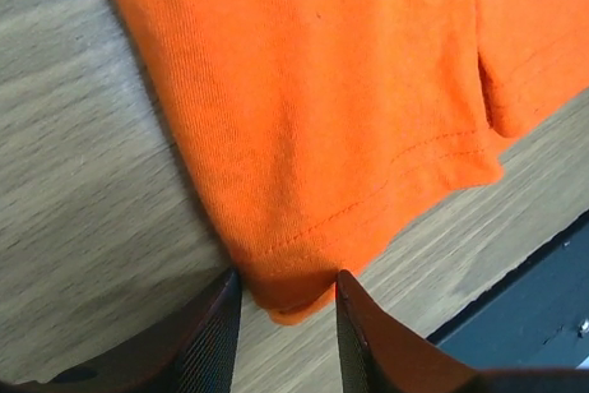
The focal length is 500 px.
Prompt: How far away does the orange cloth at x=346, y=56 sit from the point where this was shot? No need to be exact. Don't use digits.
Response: Thirteen centimetres

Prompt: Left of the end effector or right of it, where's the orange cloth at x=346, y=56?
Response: Right

